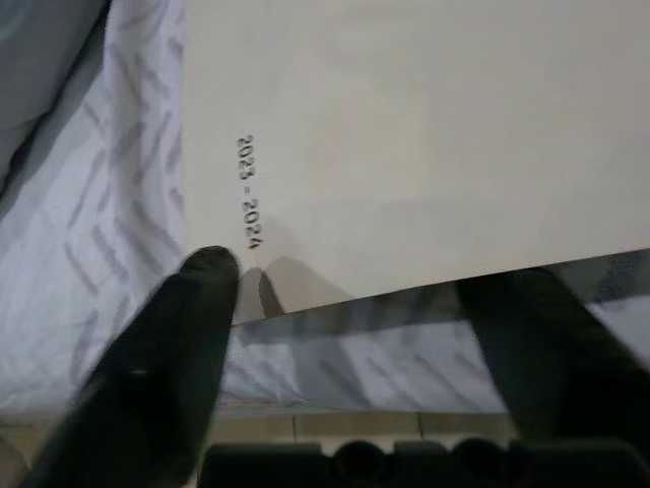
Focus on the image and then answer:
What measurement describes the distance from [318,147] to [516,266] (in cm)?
6.0

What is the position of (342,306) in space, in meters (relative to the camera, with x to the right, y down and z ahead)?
(0.005, 0.019, 0.112)

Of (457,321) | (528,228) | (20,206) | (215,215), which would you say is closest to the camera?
(528,228)

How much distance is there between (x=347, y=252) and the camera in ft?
0.34

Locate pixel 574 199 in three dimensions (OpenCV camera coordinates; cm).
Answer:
(4.9, -0.8, 7.8)

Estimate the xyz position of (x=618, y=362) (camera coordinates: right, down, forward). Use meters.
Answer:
(0.044, 0.018, 0.060)

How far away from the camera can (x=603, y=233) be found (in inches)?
2.96

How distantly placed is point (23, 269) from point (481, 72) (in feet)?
0.71

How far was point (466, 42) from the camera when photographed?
9.5cm

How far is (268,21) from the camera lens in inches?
5.34

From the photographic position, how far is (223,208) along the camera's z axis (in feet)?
0.42

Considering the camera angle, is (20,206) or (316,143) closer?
(316,143)

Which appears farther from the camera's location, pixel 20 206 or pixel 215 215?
pixel 20 206

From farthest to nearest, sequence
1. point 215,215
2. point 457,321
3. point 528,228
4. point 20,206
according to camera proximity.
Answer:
point 20,206
point 215,215
point 457,321
point 528,228

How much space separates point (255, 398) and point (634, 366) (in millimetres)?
104

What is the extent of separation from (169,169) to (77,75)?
0.09 metres

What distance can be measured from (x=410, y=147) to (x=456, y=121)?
0.01 m

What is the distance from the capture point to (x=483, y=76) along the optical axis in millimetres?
91

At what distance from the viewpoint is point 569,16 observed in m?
0.09

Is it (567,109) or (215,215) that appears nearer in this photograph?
(567,109)

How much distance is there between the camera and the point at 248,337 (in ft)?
0.41

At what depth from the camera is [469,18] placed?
0.317 ft

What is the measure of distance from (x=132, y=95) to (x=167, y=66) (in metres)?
0.02
